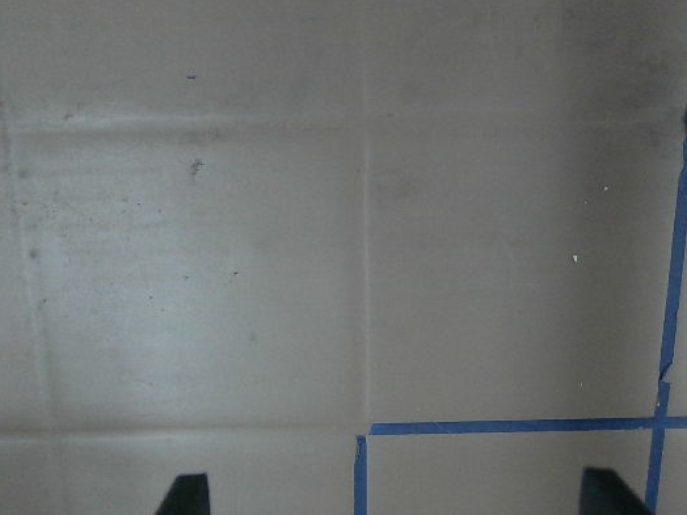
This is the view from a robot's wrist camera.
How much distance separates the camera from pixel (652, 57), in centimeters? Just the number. 42.1
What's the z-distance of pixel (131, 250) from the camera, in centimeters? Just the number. 45.1
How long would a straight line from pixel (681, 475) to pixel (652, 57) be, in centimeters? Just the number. 33.1
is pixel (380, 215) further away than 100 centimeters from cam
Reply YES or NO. NO.
